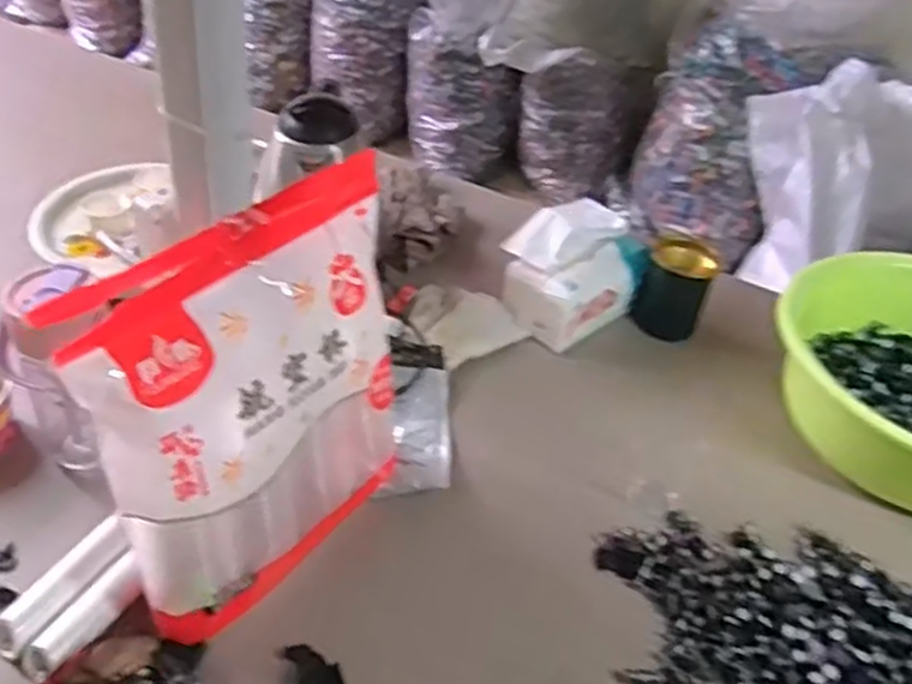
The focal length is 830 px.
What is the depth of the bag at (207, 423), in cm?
66.6
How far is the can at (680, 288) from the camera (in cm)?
97.8
